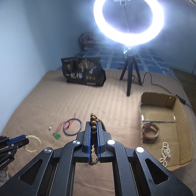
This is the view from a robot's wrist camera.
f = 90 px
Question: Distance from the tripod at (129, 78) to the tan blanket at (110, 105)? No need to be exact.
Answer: 14cm

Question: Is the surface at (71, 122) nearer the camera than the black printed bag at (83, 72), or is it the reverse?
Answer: The surface at (71, 122)

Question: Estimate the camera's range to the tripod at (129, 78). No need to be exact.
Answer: 37cm

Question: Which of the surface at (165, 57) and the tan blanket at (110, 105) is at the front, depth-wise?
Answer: The tan blanket at (110, 105)

